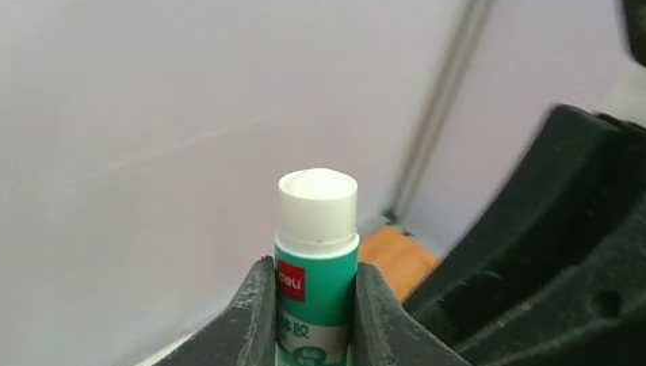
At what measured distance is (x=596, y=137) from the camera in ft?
0.550

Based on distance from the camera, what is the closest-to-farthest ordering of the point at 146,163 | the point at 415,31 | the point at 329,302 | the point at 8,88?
the point at 329,302
the point at 8,88
the point at 146,163
the point at 415,31

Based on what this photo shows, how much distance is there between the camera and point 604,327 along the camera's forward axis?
14.4cm

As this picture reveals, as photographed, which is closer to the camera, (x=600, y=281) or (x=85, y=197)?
(x=600, y=281)

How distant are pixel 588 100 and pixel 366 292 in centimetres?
67.2

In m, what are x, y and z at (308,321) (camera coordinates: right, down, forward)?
(-0.003, 0.031, 0.131)

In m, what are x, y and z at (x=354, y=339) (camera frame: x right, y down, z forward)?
(0.007, 0.037, 0.135)

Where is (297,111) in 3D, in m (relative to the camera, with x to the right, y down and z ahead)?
(-0.026, -0.069, 0.577)

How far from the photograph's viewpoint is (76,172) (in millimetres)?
402

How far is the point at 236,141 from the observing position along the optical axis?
52.4cm

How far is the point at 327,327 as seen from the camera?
132mm

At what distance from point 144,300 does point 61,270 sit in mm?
115

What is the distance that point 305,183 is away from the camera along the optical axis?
0.416 feet

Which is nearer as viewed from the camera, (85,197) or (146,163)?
(85,197)

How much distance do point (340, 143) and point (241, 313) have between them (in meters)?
0.580

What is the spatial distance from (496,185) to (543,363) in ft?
2.269

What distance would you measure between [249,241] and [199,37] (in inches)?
10.51

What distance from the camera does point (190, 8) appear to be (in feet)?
1.339

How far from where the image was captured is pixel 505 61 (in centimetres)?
75.2

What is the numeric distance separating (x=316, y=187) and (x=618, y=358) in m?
0.091

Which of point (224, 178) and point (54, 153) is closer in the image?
point (54, 153)

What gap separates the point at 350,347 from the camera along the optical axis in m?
0.139

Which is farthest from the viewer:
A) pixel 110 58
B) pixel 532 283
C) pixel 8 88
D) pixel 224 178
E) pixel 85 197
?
pixel 224 178
